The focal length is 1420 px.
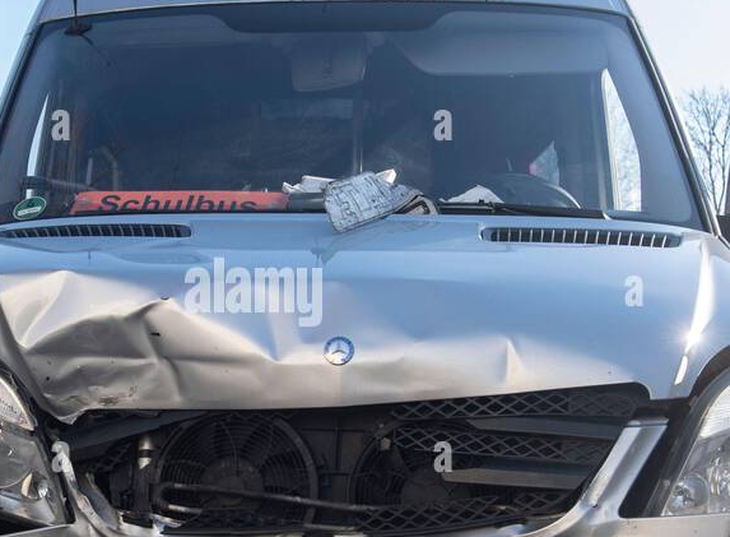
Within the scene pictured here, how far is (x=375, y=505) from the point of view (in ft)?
10.1

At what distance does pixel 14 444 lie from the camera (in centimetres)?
312

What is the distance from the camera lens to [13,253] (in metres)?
3.44

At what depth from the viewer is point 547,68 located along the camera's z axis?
4632mm

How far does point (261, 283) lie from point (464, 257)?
510mm

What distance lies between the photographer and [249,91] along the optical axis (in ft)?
14.7

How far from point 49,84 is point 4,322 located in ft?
5.13

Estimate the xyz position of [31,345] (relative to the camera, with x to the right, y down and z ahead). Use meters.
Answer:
(-0.75, 0.17, 3.15)

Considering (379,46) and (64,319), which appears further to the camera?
(379,46)

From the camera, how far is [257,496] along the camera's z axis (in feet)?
10.0

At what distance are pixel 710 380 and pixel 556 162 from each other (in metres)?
1.36

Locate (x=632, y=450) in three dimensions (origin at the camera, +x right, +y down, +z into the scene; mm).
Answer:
(571, 391, 3072)

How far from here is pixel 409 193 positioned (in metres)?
3.99

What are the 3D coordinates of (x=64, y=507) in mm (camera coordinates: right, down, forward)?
(-657, 520, 3040)

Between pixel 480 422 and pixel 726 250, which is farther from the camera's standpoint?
pixel 726 250

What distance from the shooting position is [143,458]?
123 inches

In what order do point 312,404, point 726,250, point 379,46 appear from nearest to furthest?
point 312,404 < point 726,250 < point 379,46

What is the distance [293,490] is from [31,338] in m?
0.69

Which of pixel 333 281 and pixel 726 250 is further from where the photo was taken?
pixel 726 250

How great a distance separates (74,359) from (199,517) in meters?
0.45

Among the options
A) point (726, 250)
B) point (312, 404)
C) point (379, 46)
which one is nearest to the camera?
point (312, 404)

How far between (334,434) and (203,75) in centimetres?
177

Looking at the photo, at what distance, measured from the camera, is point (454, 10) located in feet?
15.4
